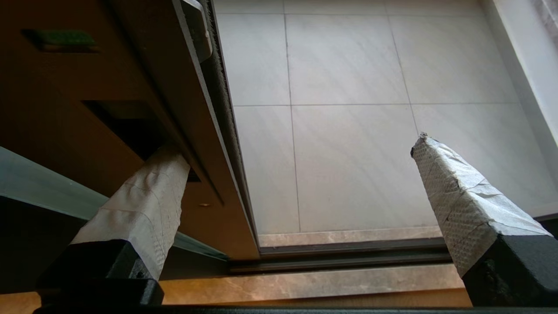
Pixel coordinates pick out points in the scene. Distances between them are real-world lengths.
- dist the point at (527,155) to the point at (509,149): 9 centimeters
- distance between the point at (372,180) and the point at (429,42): 93 centimeters
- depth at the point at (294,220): 118 centimeters
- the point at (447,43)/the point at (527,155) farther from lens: The point at (447,43)
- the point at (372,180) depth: 125 centimeters
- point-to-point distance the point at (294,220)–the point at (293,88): 65 centimeters
